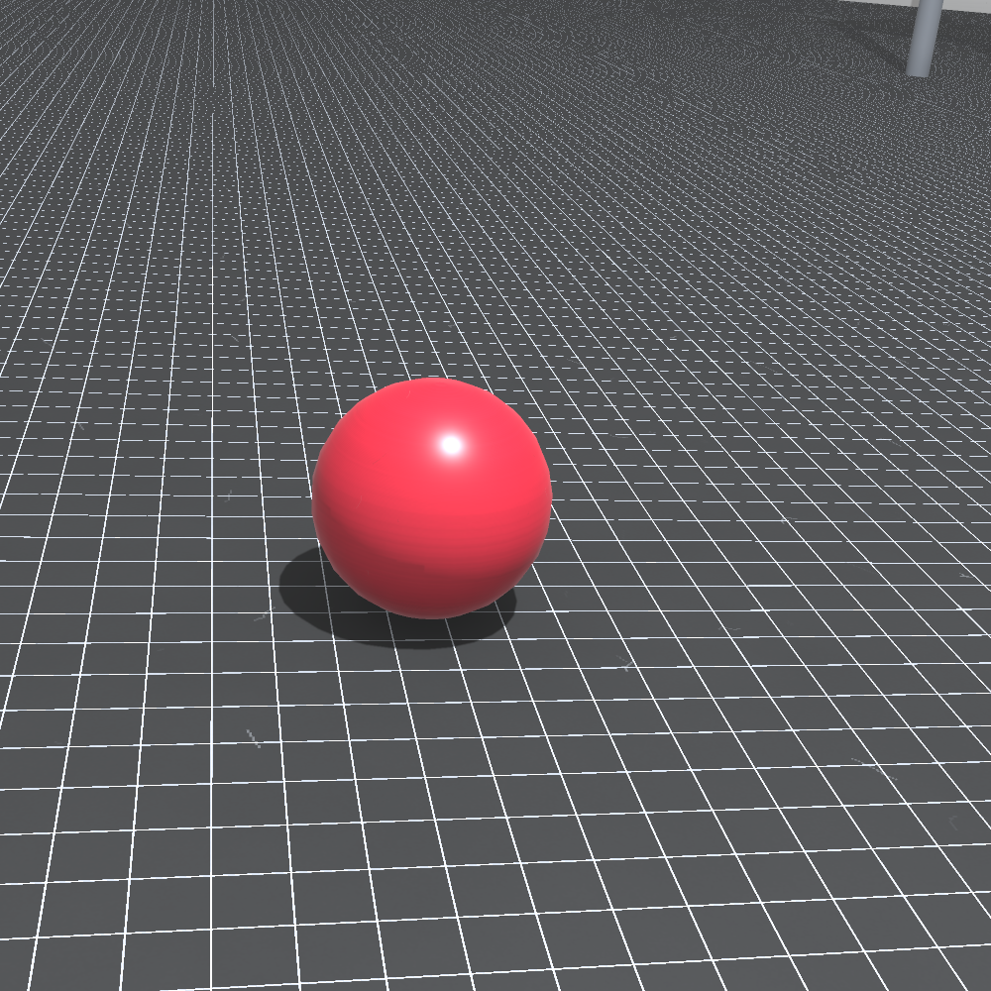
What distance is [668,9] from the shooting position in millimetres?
2476

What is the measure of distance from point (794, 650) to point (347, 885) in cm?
13.9

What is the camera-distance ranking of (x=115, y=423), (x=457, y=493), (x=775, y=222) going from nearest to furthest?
(x=457, y=493) < (x=115, y=423) < (x=775, y=222)

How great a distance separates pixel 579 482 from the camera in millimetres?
427

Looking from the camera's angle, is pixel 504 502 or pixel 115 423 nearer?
pixel 504 502

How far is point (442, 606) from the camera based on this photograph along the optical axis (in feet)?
1.049

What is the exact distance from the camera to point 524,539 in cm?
31.8

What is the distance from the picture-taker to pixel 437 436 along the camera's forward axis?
0.309 m

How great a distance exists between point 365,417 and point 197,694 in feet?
0.231

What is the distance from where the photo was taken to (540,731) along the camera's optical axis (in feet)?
0.975

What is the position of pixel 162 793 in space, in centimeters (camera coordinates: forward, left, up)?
(26.6, 6.2, -5.6)

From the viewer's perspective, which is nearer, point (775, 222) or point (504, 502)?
point (504, 502)

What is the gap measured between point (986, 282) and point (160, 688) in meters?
0.553

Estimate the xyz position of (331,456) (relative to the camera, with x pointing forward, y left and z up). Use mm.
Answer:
(319, 37, 9)

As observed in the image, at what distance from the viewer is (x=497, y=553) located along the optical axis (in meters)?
0.313

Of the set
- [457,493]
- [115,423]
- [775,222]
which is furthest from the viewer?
[775,222]

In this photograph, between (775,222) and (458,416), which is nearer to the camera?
(458,416)

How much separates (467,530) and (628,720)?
0.054m

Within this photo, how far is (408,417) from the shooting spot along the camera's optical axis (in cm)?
31.2

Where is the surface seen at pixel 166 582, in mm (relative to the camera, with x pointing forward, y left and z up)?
(344, 79, -21)

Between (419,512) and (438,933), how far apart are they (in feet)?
0.321

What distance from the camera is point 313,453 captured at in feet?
1.406

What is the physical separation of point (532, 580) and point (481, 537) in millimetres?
56
